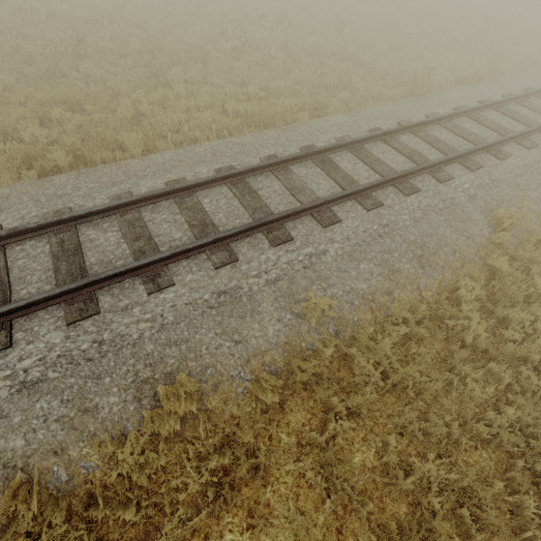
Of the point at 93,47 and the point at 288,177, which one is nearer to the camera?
the point at 288,177

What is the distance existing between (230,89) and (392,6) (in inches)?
663

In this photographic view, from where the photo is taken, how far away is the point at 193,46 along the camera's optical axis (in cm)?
1165

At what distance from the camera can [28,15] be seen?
44.1 ft

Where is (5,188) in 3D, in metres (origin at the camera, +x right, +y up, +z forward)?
(-5.28, 1.64, 6.19)

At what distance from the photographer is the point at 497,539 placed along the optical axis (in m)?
3.63

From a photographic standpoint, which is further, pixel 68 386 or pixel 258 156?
pixel 258 156

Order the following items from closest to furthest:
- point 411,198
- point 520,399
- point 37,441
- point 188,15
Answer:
point 37,441
point 520,399
point 411,198
point 188,15

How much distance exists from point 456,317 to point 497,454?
6.41ft

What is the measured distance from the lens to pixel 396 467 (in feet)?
12.1

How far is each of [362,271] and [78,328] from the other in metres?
4.42

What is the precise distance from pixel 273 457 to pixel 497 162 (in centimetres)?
838

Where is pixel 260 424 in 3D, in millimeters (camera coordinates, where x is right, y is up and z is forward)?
(-124, -1986, 3989)

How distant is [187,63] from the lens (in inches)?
412

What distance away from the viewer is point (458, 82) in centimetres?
1203

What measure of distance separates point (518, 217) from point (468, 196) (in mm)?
1084

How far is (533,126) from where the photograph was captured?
8.47m

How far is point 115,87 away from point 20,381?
927 centimetres

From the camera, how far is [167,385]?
3.95 metres

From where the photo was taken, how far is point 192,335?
4416 millimetres

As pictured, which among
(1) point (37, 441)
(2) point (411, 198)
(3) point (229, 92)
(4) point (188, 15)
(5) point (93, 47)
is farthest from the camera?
(4) point (188, 15)

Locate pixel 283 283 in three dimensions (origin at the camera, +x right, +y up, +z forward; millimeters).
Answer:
(209, -206, 5096)

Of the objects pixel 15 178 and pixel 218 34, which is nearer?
pixel 15 178
